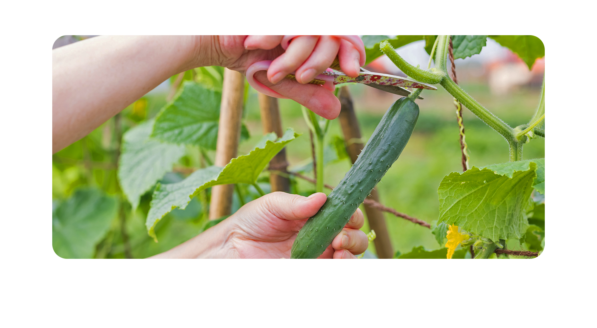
Operator: Can you tell me whether the green leaf at (x=213, y=177) or the green cucumber at (x=358, y=179) is closer to the camera?
[a] the green cucumber [b] the green leaf
Robot: [a]
Operator: Okay, and how long is the pair of scissors at (x=342, y=78)?
[a] 15.6 cm [b] 30.6 cm
Robot: [a]
